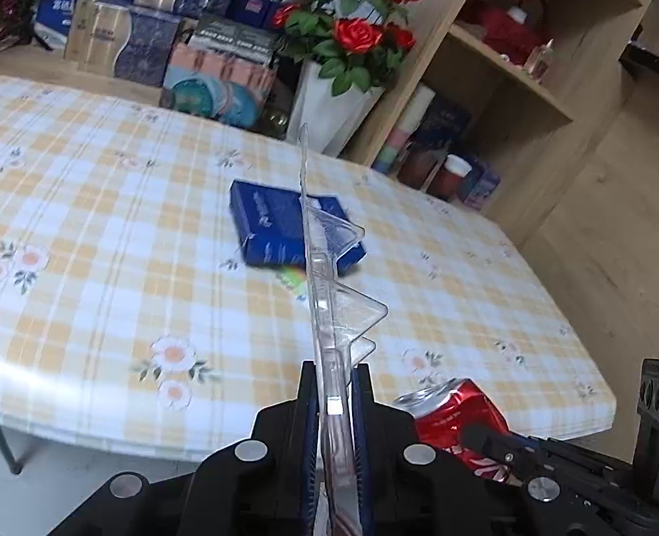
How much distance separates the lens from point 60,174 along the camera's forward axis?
411 millimetres

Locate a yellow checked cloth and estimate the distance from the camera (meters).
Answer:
[37,198], 0.364 meters

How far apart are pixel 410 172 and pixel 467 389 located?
29.69 inches

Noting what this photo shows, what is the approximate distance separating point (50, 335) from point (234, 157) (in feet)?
1.40

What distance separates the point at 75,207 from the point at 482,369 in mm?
528

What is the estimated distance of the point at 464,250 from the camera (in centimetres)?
75.0

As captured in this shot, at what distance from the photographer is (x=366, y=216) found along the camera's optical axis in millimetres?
668

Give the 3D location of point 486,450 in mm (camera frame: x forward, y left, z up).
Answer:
(224, -98, -114)

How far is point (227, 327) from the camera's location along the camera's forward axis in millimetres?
369

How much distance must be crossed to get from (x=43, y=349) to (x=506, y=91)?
1211 mm

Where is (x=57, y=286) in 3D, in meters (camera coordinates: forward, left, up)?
(0.305, 0.243, -0.017)

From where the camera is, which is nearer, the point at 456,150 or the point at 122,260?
the point at 122,260

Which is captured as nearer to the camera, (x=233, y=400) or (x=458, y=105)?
(x=233, y=400)

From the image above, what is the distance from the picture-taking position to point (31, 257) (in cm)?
31.0

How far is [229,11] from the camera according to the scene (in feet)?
2.56

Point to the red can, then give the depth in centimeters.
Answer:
(459, 412), 24.4 centimeters

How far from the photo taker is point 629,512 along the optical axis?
0.14m

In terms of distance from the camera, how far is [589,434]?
0.55 m

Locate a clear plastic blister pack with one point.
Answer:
(328,284)

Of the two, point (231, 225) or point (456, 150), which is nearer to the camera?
point (231, 225)
